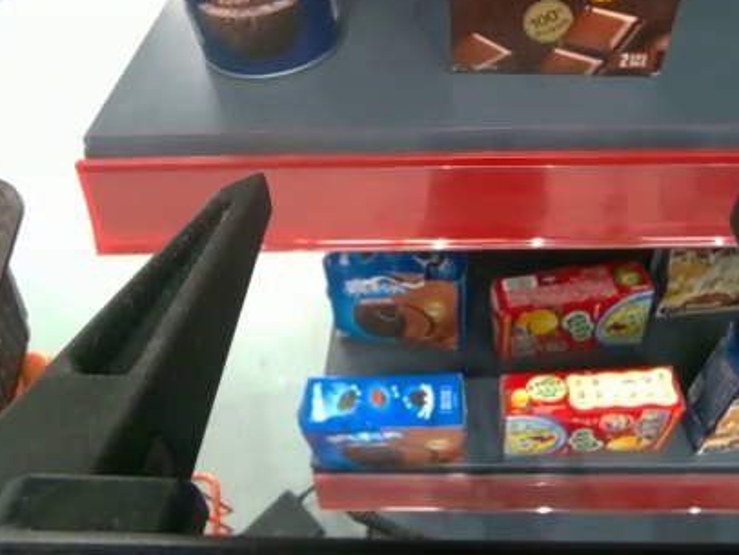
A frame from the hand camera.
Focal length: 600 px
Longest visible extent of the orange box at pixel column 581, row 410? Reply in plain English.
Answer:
14.2 centimeters.
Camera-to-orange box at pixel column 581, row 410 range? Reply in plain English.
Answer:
It's about 46.1 centimeters away.
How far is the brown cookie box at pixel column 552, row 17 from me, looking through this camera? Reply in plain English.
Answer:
It's roughly 22.3 centimeters from the lens.
